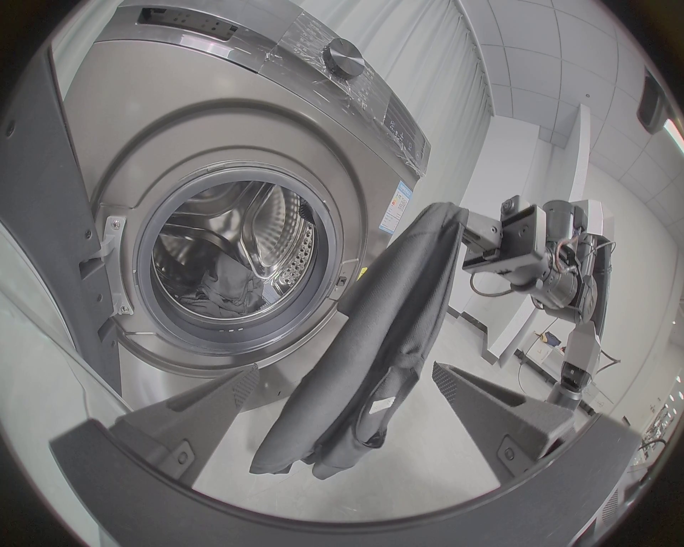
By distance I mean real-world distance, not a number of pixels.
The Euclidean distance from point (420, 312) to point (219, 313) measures 412 mm.
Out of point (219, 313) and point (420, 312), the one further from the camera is point (219, 313).
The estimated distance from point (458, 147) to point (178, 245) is 2230 mm.
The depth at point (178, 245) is 389 mm.
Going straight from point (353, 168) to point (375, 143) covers 59 mm.
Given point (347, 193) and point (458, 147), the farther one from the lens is point (458, 147).
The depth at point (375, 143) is 262 mm.
